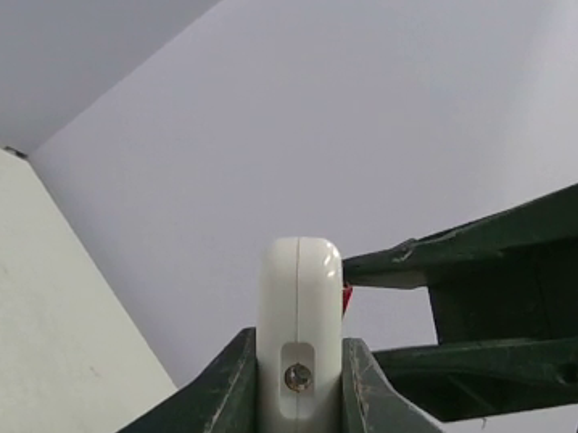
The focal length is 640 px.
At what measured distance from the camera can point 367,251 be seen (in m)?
0.853

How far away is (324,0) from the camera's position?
94.8 centimetres

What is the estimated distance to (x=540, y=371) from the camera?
0.692 feet

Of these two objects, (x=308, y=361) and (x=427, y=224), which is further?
(x=427, y=224)

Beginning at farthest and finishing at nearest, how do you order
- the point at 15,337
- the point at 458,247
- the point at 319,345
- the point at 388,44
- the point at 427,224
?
the point at 388,44 > the point at 427,224 > the point at 15,337 > the point at 458,247 > the point at 319,345

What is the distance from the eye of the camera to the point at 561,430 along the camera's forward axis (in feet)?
2.426

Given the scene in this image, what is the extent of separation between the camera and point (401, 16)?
91.5cm

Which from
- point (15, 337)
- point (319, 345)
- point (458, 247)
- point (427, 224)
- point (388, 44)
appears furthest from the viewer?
point (388, 44)

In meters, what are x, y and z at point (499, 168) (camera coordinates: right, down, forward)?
(0.282, -0.064, 0.838)

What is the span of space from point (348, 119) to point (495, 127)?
0.200 metres

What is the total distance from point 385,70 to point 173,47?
1.071 ft

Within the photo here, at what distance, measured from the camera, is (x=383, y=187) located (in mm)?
867

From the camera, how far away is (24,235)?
0.772 m

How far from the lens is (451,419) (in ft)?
0.833

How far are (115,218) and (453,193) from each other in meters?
0.489

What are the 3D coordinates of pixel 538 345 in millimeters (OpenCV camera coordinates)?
(88, 45, 214)

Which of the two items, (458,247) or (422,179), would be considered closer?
(458,247)

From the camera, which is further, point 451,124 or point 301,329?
point 451,124

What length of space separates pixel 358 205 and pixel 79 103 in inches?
17.61

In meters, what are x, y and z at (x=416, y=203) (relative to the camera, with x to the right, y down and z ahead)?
(0.172, -0.016, 0.852)

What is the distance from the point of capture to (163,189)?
3.097 ft

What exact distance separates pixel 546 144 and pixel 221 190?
1.479 feet

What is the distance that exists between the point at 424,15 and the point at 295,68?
0.643 ft
